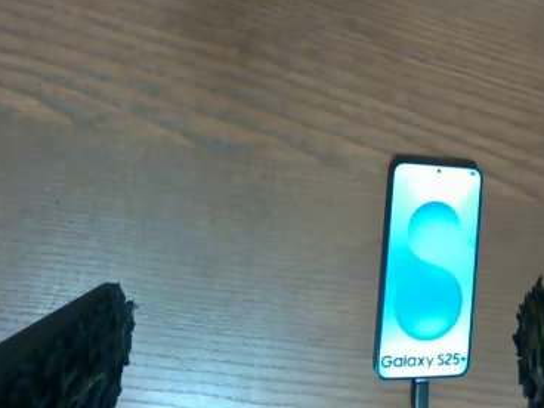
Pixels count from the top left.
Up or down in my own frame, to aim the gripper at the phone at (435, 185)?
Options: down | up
down
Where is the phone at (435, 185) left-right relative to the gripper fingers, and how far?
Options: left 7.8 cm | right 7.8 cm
right 7.8 cm
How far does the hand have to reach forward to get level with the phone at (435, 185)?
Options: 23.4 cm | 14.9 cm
23.4 cm
